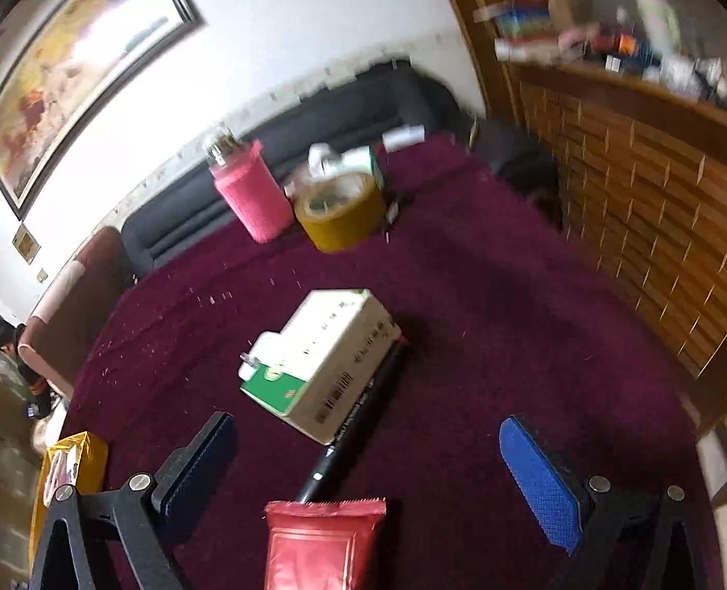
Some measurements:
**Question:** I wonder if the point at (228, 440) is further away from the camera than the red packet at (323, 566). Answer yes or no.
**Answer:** No.

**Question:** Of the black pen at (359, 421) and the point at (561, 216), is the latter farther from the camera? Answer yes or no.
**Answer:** Yes.

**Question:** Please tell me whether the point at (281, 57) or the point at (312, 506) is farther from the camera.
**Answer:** the point at (281, 57)

